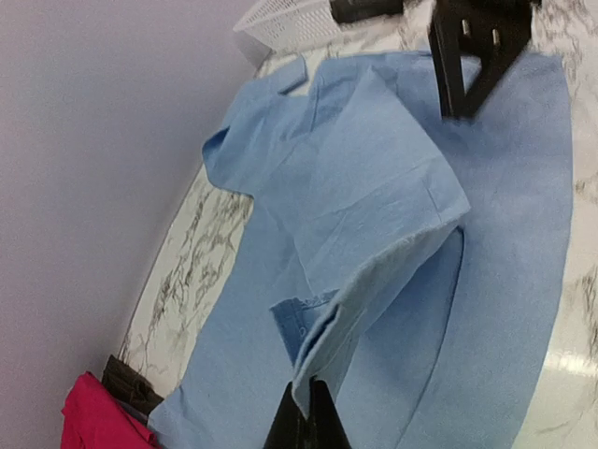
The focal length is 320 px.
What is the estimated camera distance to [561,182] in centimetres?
22.1

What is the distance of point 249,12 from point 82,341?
0.752m

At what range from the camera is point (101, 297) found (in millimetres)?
461

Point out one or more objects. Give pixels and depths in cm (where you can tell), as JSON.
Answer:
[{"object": "sleeve", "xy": [374, 196]}, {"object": "pink T-shirt", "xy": [98, 422], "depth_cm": 30.2}]

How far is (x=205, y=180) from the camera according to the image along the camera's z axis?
1.753 ft

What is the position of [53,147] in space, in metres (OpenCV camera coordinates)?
(-0.387, -0.128, 0.367)

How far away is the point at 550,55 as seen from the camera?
0.259 metres

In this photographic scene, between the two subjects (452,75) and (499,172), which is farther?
(499,172)

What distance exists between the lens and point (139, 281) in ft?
1.698

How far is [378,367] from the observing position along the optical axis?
0.246 metres

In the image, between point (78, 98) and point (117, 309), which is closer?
point (78, 98)

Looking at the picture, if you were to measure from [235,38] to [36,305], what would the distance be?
0.653m

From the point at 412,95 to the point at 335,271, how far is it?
9.41 inches

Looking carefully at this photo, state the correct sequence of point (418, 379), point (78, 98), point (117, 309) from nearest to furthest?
1. point (418, 379)
2. point (78, 98)
3. point (117, 309)

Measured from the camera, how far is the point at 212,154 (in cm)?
54.2

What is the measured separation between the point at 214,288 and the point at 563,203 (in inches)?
16.09

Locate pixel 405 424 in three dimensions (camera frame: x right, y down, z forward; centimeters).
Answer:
(8.2, 15.6, 21.3)

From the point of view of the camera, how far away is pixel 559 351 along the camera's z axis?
0.174 metres
